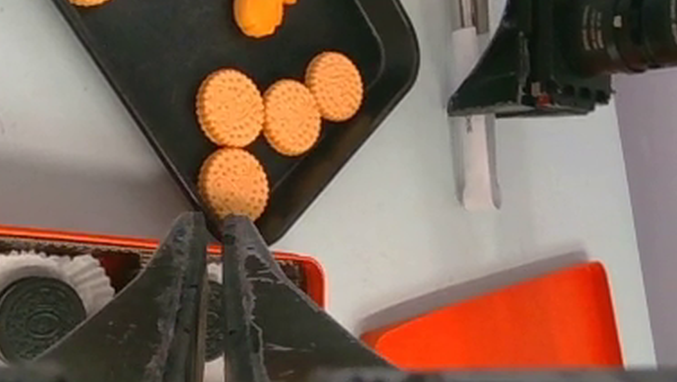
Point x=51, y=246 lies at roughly 34.5 centimetres from the camera.
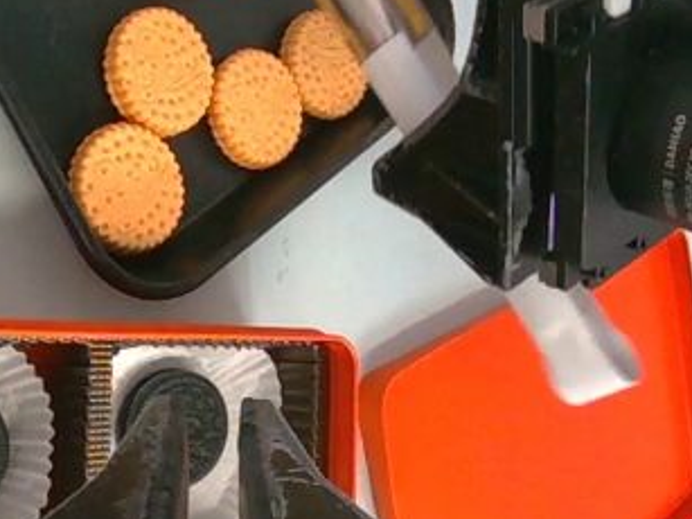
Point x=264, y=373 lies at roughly 38.4 centimetres from the camera.
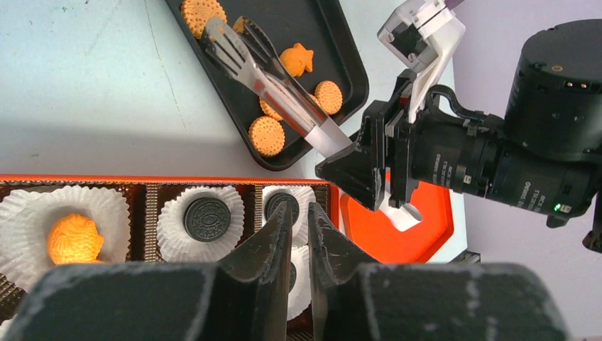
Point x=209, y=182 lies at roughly 27.8 centimetres from the camera.
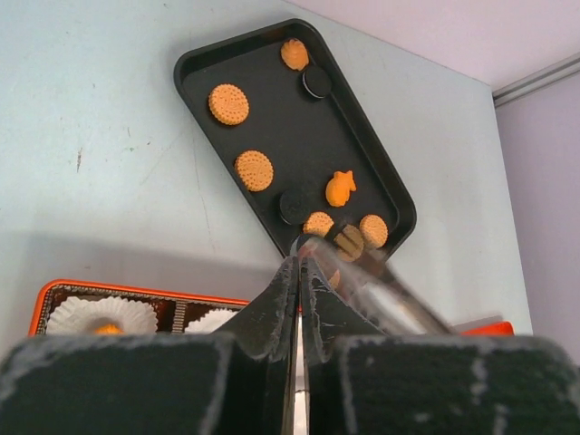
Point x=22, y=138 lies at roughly 34.7 centimetres from the camera.
